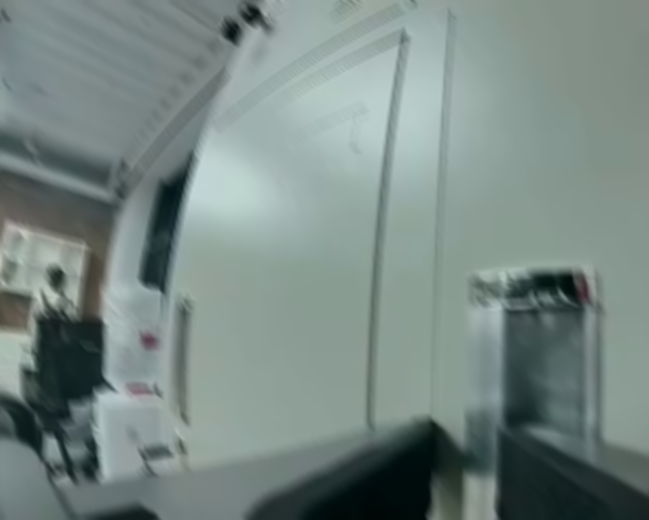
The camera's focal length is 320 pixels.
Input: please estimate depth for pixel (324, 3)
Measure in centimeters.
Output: 26.8 cm.
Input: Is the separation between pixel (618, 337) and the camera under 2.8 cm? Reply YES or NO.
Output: NO.
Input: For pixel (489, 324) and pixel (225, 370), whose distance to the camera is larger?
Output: Pixel (225, 370).
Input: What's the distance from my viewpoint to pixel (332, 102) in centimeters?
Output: 19.5 cm.
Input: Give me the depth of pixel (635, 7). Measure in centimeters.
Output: 6.7 cm.
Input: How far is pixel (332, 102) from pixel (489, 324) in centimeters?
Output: 16.5 cm.
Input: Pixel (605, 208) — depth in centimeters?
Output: 7.0 cm.
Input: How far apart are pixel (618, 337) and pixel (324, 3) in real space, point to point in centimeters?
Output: 34.5 cm.
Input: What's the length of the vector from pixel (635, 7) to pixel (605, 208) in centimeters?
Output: 9.5 cm.
